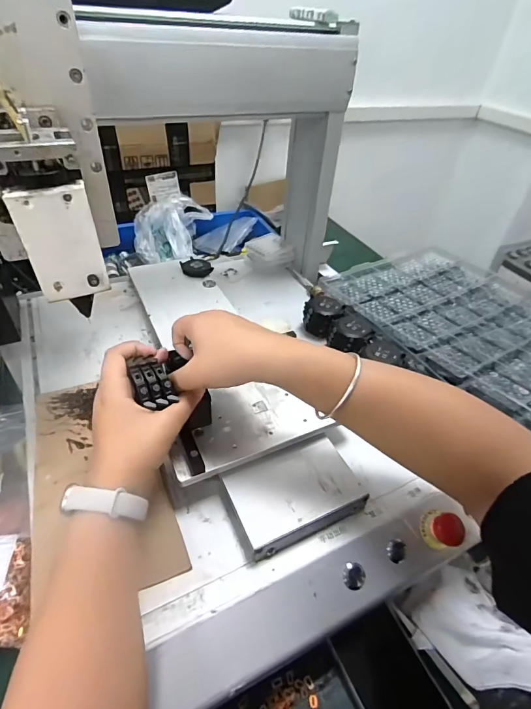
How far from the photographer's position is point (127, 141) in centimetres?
84.3

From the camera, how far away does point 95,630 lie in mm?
254

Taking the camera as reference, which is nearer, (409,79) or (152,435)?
(152,435)

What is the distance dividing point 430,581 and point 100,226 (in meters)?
0.537

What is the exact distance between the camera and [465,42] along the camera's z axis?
1.302 metres

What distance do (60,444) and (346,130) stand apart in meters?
1.856

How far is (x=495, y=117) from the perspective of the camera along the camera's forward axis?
4.345ft

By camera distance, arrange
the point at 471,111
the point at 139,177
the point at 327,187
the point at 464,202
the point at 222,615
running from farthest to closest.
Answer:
the point at 464,202, the point at 471,111, the point at 139,177, the point at 327,187, the point at 222,615

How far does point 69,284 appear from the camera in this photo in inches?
13.11

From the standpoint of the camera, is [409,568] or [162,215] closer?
[409,568]

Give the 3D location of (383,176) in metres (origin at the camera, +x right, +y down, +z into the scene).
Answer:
(0.543, -0.819, 1.784)

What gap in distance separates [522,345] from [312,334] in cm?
30.2

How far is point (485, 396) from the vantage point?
481 millimetres

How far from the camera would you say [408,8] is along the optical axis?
137.5 cm

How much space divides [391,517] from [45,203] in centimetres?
40.7

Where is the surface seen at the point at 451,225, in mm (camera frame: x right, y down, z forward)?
(769, -534, 1603)

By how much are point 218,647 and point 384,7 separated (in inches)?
75.58

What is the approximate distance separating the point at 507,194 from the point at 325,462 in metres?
1.425

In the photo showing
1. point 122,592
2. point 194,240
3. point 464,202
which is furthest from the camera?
point 464,202

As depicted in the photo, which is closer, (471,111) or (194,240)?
(194,240)

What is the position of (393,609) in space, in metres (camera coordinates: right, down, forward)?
(0.145, 0.288, 0.438)

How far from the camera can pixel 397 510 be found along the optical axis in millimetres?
384

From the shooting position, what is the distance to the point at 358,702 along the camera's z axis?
15.01 inches
